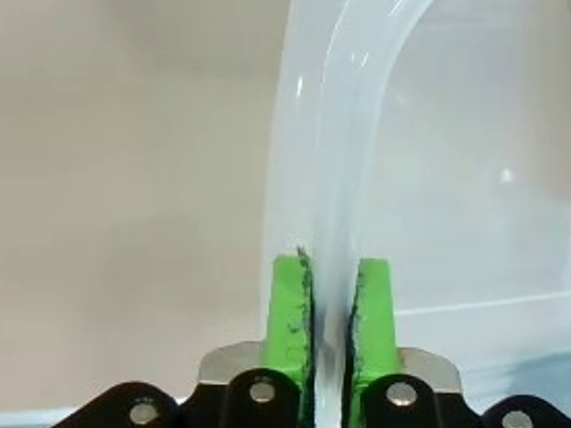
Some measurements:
<question>What distance is the point at (1,168) from the camera at? Answer in cm.</question>
<answer>33.8cm</answer>
<question>Give me the direct distance from the point at (154,27) to the point at (129,406). Answer in cm.</question>
<answer>24.9cm</answer>
<question>How long would a straight line from the point at (85,147) to the point at (199,278) be? Answer in cm.</question>
<answer>9.4cm</answer>
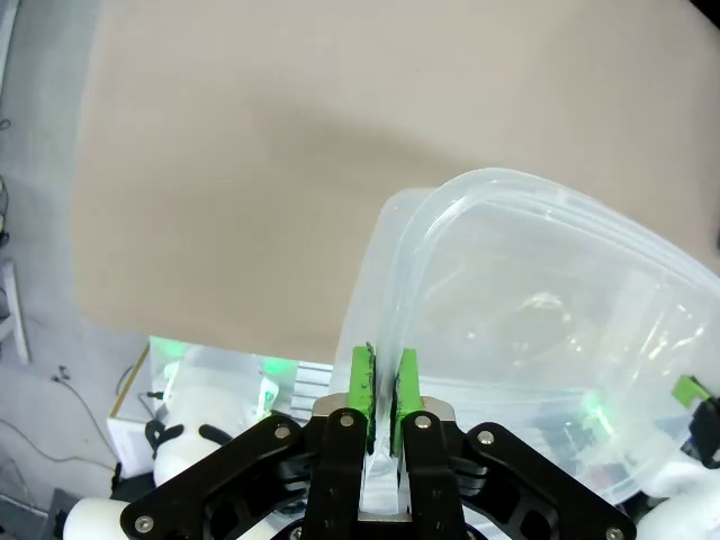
<question>What distance is the point at (46,264) from the camera at? Answer in cm.</question>
<answer>127.8cm</answer>
<question>Give me the direct distance from the point at (421,18) to the point at (125,223). Answer in cm.</question>
<answer>36.1cm</answer>
<question>How long would a straight line from the point at (350,78) to the point at (46,264) be? Answer in cm.</question>
<answer>154.7cm</answer>
